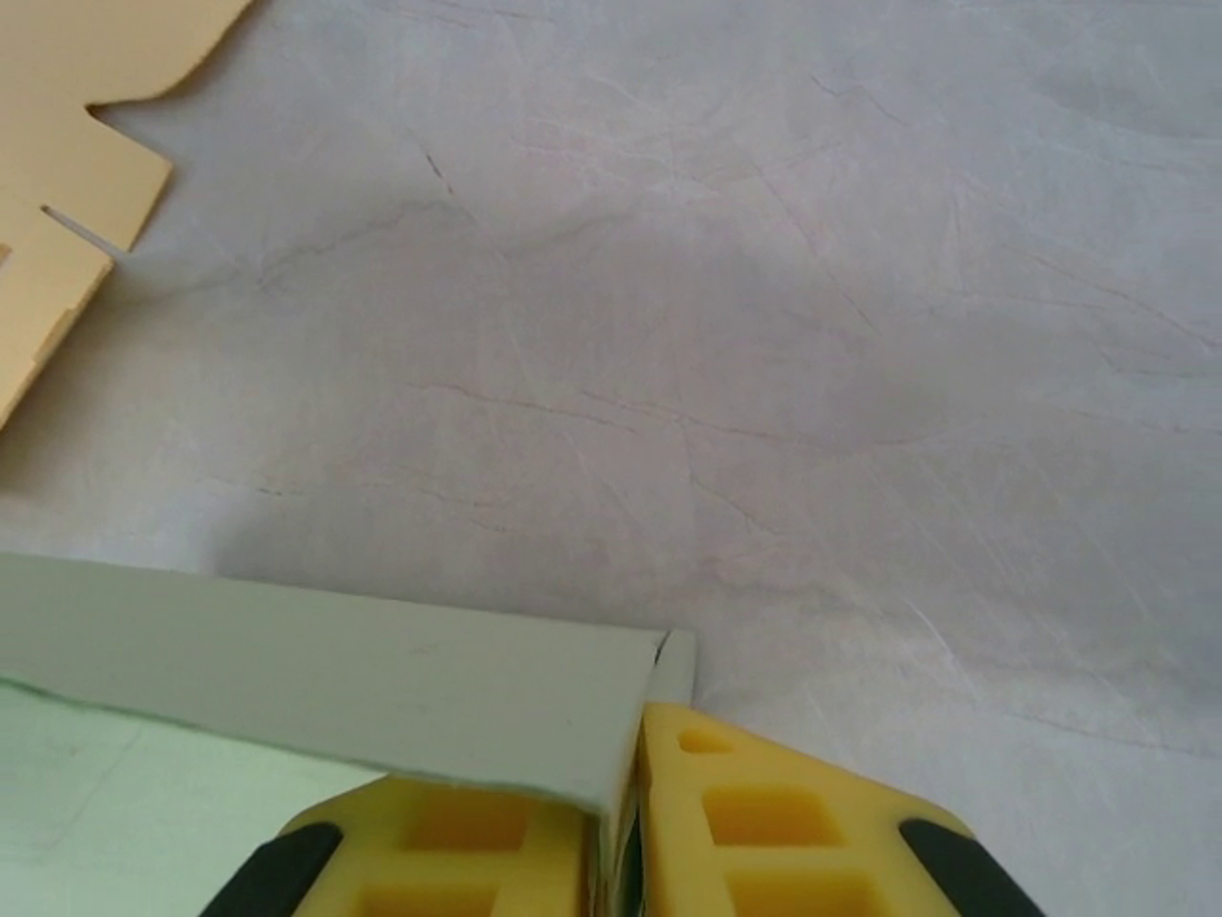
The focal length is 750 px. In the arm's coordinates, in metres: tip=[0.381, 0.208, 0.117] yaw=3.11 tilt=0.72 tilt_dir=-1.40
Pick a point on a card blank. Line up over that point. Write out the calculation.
Card blank: at (75, 172)
Going straight down, the gripper lands at: (683, 693)
Gap right in the picture ≈ -0.215 m
Gap up in the picture ≈ 0.180 m
Picture right, in the arm's axes = (cos(yaw), sin(yaw)) = (cos(3.11), sin(3.11)) = (-1.000, 0.032)
Picture up, in the arm's axes = (-sin(yaw), cos(yaw)) = (-0.032, -1.000)
Move = gap right × picture right + gap up × picture up = -0.215 × (-1.000, 0.032) + 0.180 × (-0.032, -1.000) = (0.209, -0.187) m
Goal = tip + move = (0.381, 0.208) + (0.209, -0.187) = (0.590, 0.021) m
Length of the move = √(0.209² + (-0.187)²) = 0.280 m
Lined up before moving (within 0.02 m)? 0.280 ≥ 0.02, so no
